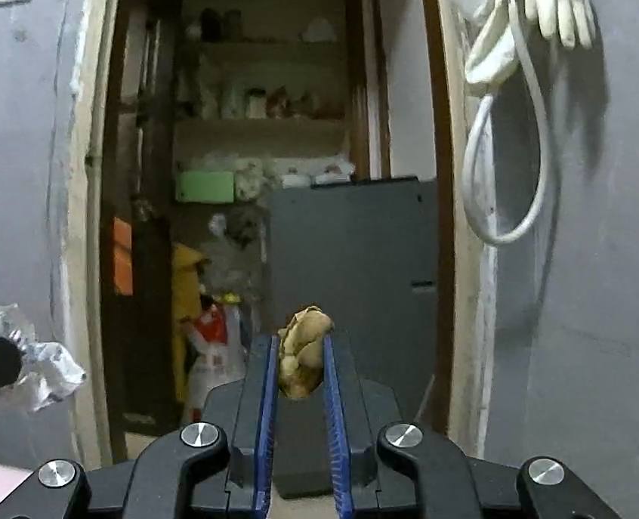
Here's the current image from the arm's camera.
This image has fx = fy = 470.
What's the as-the-crow-flies distance from pixel (318,90) to pixel (143,116) (feet)?
Around 2.9 feet.
Which is more close to camera, pixel (179,137) or pixel (143,116)?
It looks like pixel (143,116) is nearer.
Tell me if pixel (326,360) is farther away than pixel (186,301). Yes or no?
No.
what depth is pixel (318,90) at
Report lengths in feet.
I'd say 6.7 feet.
how far away is pixel (10,203) from the camera in this shot
Report lengths in feet.
I'd say 2.2 feet.
